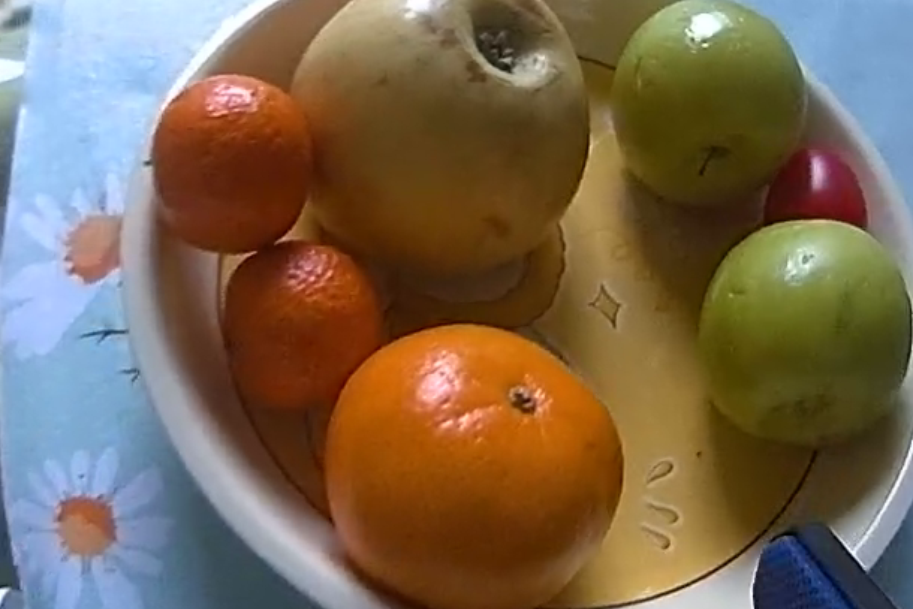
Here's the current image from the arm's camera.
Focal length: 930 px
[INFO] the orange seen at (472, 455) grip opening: 5.6 cm
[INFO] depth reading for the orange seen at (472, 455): 15.7 cm
